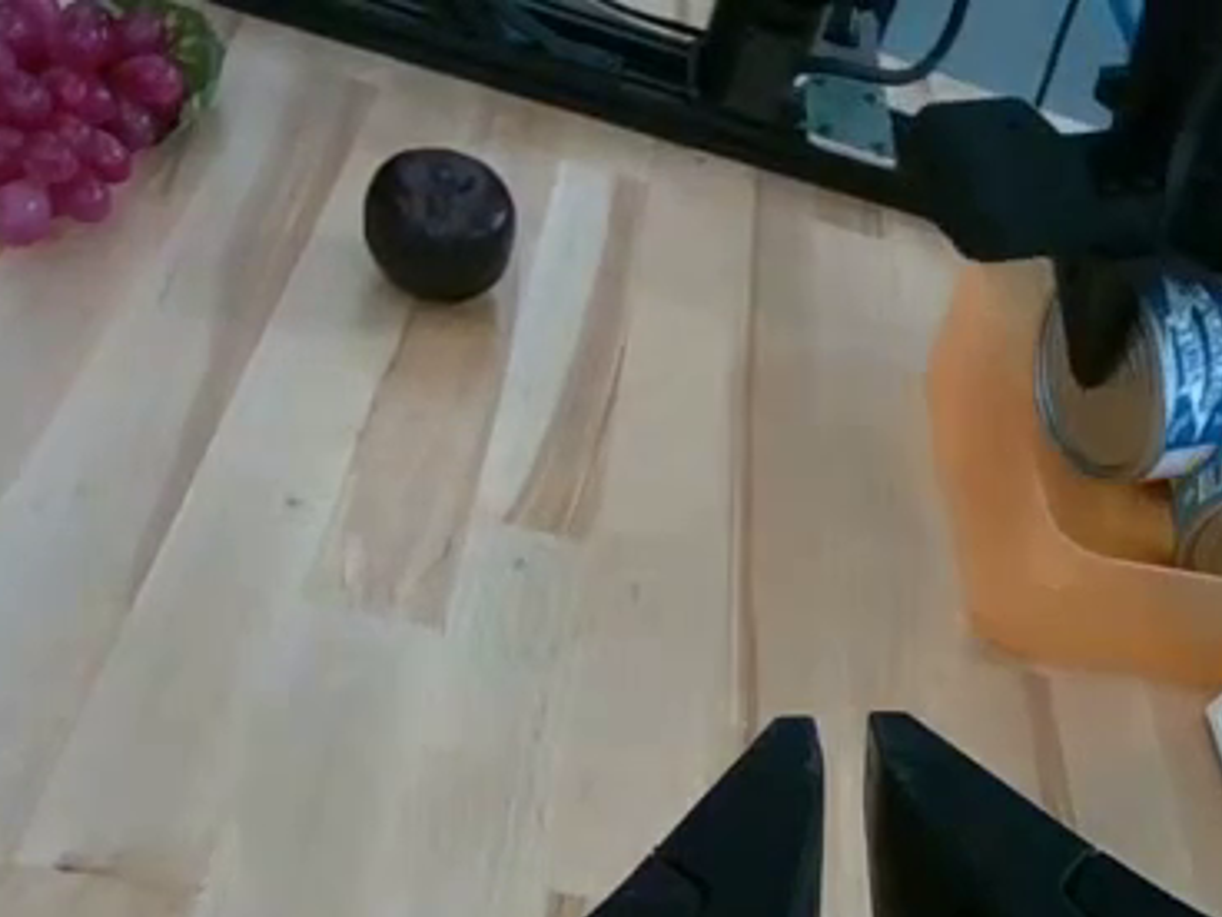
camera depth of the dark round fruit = 398 mm
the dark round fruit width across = 53 mm
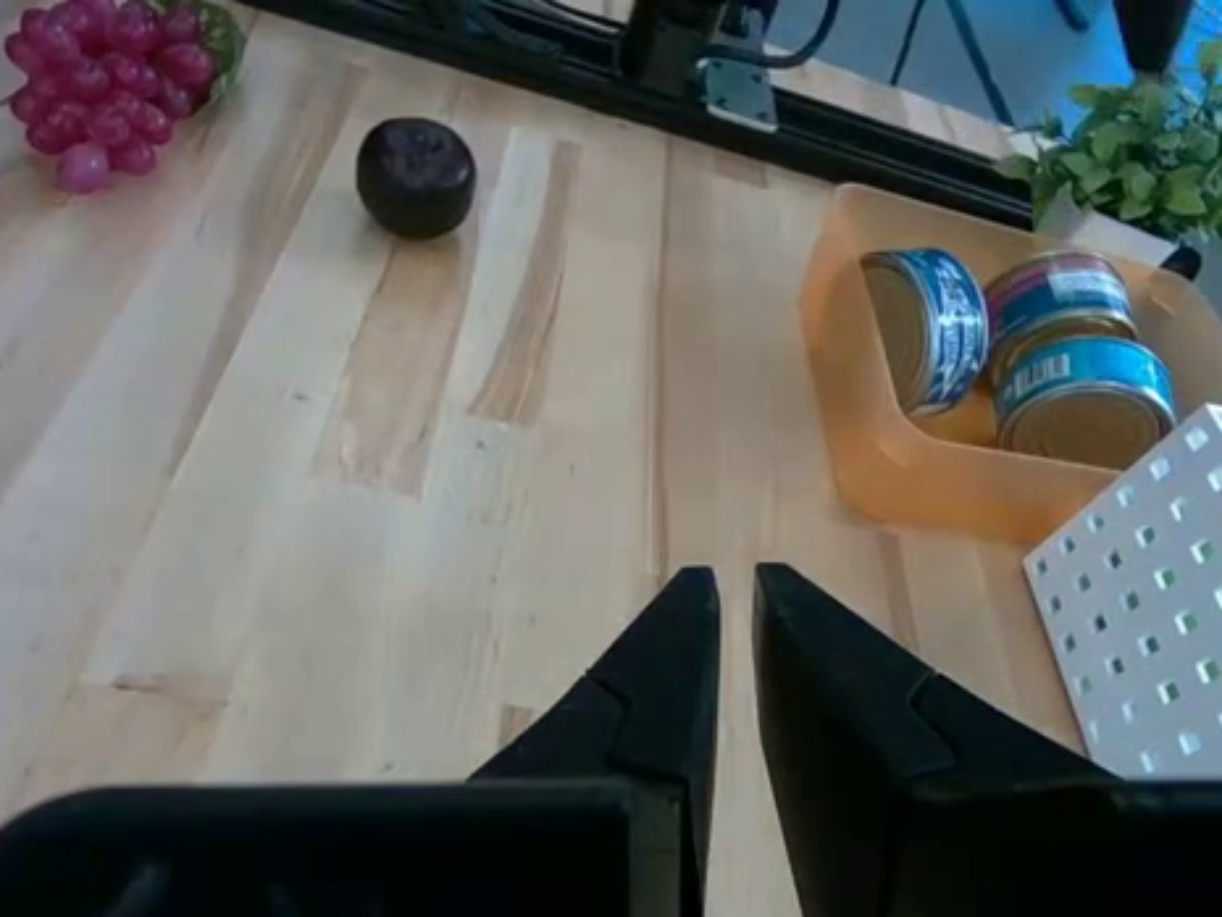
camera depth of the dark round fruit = 398 mm
